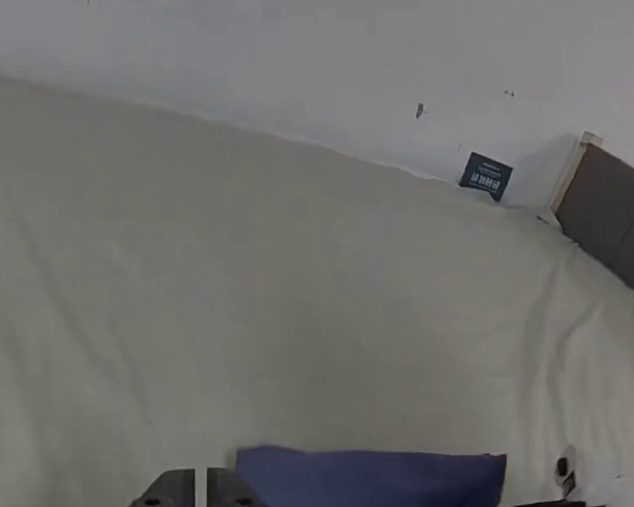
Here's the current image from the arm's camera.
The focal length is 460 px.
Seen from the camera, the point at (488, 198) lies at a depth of 1403 millimetres.
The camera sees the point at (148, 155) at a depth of 729 millimetres.
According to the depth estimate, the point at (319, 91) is 1243 millimetres from the camera.
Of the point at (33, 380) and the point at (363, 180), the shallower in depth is the point at (33, 380).
